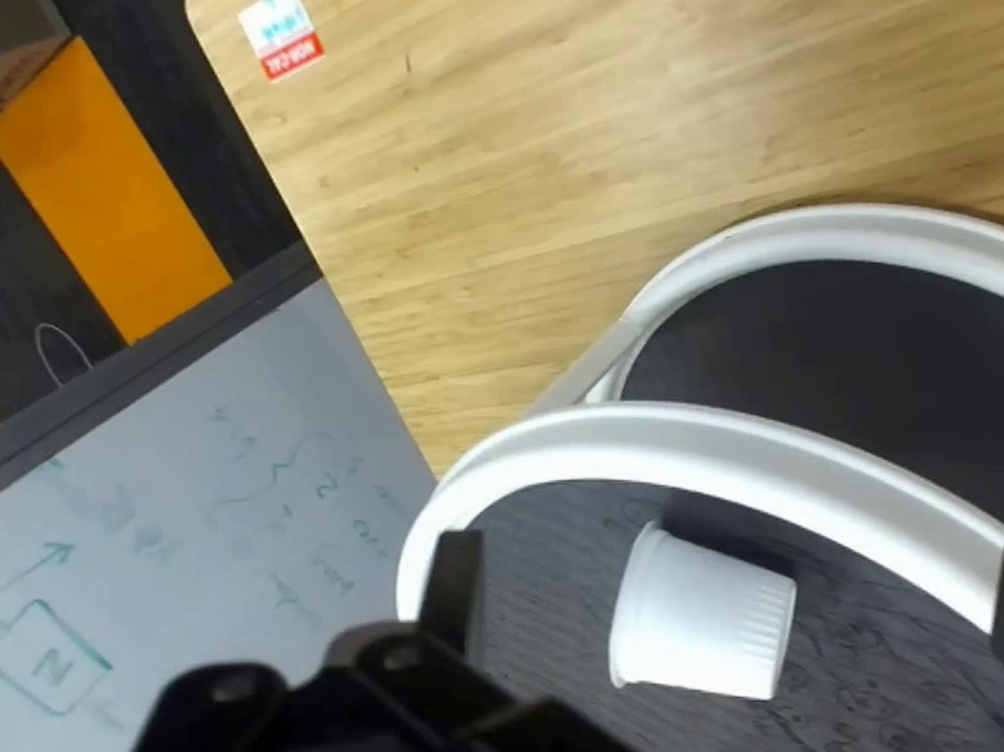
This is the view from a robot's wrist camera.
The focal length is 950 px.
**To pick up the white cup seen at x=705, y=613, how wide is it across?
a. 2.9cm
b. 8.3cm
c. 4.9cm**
c.

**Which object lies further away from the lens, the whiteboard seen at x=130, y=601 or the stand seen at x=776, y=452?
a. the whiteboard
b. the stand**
a.

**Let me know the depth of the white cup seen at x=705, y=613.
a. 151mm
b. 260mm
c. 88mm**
b.

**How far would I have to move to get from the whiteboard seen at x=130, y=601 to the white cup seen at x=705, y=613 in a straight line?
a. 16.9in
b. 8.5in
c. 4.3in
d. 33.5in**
d.

